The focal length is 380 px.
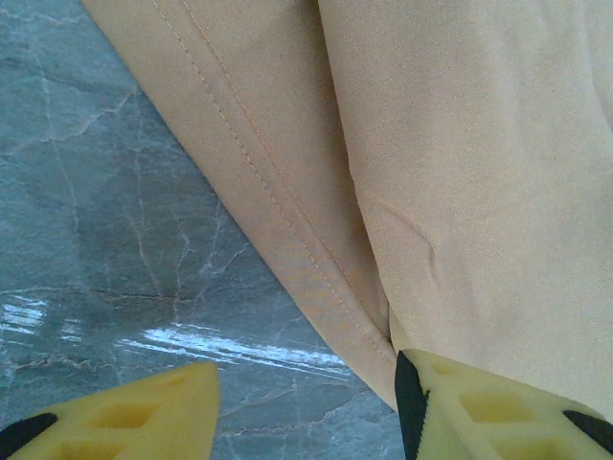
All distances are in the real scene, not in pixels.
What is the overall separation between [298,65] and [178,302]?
76 mm

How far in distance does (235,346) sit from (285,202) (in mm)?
49

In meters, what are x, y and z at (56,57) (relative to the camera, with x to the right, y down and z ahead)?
(-0.057, -0.040, 0.086)

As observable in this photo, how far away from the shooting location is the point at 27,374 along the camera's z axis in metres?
0.103

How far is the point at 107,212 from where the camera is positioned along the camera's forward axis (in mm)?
99

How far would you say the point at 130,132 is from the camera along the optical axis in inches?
3.76

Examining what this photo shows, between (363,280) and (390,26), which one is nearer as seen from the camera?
(390,26)

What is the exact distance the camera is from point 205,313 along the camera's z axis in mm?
115

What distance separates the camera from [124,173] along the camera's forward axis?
98 mm

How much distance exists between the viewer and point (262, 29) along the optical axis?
0.099 m

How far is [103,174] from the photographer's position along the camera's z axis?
0.315ft

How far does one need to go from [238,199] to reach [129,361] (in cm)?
5.8

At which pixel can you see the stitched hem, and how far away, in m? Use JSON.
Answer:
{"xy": [287, 240], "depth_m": 0.117}

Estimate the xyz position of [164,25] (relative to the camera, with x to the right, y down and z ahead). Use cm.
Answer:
(-3.4, -5.0, 9.2)

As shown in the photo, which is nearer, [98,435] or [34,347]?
[98,435]

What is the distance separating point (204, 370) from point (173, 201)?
0.149ft

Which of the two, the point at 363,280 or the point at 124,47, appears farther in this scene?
the point at 363,280

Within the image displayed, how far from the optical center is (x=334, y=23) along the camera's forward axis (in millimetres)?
100
